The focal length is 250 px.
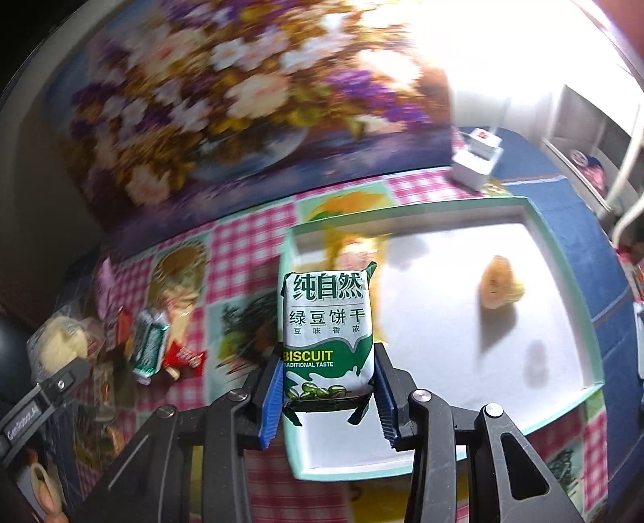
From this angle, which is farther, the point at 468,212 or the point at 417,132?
the point at 417,132

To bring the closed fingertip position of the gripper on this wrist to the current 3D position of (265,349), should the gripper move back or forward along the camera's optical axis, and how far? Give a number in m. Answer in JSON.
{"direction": "forward", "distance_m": 0.095}

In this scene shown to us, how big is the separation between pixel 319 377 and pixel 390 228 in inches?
7.62

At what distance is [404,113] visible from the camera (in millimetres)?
246

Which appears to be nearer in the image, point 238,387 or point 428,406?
point 428,406

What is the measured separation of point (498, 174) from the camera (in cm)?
27.5

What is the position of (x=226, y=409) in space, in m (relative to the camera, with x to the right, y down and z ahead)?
(-0.033, 0.042, 0.069)

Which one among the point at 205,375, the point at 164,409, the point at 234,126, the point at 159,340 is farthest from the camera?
the point at 234,126

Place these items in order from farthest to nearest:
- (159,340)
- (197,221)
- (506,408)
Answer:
1. (197,221)
2. (159,340)
3. (506,408)

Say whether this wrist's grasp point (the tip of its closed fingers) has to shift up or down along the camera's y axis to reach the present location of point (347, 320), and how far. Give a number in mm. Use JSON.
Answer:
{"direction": "up", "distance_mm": 20}

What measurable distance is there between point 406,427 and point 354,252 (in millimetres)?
149

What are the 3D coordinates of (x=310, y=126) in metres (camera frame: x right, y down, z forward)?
(-0.019, -0.189, 0.256)

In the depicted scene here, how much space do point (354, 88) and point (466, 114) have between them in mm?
276

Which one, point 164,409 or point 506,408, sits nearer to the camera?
point 164,409

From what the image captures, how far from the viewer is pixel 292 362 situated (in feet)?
0.34

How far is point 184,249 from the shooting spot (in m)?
0.32

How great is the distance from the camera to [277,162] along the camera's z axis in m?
0.28

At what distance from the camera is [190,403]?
20.9 cm

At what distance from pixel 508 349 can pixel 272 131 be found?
1.126 ft

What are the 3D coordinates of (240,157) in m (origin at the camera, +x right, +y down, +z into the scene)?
(-0.108, -0.160, 0.274)

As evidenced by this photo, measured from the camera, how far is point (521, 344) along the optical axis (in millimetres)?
169

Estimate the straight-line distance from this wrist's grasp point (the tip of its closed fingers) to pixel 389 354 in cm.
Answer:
8.8

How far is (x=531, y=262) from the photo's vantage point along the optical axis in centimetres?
20.3

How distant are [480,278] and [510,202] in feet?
0.37

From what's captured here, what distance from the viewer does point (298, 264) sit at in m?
0.26

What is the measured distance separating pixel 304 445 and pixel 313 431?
0.01 meters

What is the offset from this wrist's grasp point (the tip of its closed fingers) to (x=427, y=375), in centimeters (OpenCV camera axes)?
(8.2, 3.9, 5.2)
